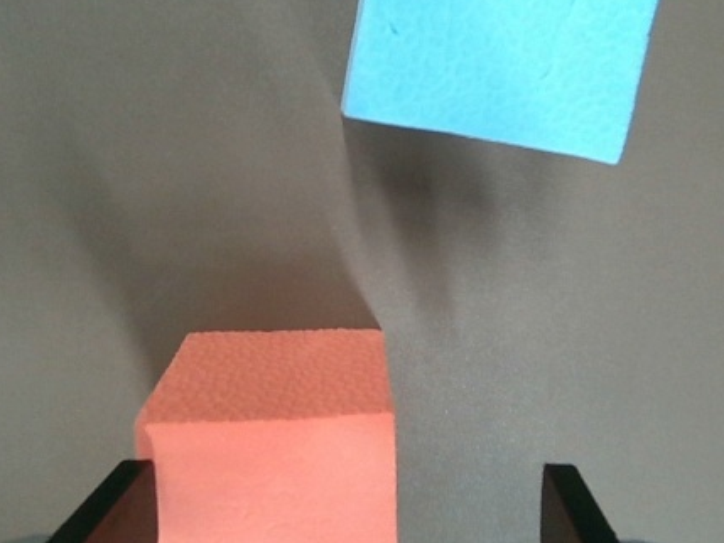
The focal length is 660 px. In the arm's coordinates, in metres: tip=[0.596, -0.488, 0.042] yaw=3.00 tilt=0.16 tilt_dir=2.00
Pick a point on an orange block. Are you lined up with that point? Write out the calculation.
Orange block: pixel (277, 501)
Spot straight below the gripper: (349, 500)
Gap right in the picture ≈ -0.017 m
Gap up in the picture ≈ 0.010 m
Picture right, in the arm's axes = (cos(yaw), sin(yaw)) = (cos(3.00), sin(3.00)) = (-0.990, 0.141)
Picture up, in the arm's axes = (-sin(yaw), cos(yaw)) = (-0.141, -0.990)
Move = gap right × picture right + gap up × picture up = -0.017 × (-0.990, 0.141) + 0.010 × (-0.141, -0.990) = (0.015, -0.012) m
Goal = tip + move = (0.596, -0.488) + (0.015, -0.012) = (0.611, -0.500) m
Distance to move = √(0.015² + (-0.012)²) = 0.019 m
Lined up (within 0.02 m)? 0.019 < 0.02, so yes
